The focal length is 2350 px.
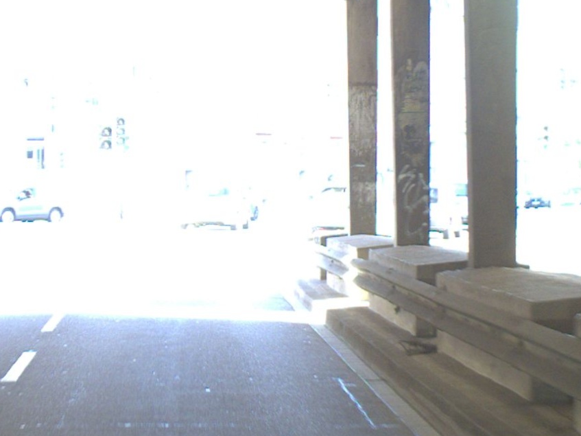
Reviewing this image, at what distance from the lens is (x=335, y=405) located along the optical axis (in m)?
16.9

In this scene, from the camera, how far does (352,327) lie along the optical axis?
80.5 ft

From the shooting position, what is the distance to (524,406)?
47.6 feet

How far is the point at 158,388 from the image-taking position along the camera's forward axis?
58.7ft

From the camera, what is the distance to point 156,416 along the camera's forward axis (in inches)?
629

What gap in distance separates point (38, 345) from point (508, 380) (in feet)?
25.6

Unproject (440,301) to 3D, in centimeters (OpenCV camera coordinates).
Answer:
(125, 70, 1972)

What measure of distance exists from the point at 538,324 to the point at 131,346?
8.61 m

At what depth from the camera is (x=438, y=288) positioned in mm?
19940

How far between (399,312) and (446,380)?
7.23 metres

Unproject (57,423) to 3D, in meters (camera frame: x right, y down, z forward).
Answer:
(-1.52, 1.34, 15.30)

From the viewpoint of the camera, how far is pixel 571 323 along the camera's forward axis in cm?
1399

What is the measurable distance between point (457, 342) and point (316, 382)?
2068 millimetres

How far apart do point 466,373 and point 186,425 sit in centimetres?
257

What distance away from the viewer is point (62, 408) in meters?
16.5

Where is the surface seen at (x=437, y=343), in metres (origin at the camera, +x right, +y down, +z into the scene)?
(1.26, 1.07, 20.23)

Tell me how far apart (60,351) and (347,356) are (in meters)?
2.66

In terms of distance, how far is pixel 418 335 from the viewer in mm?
21317
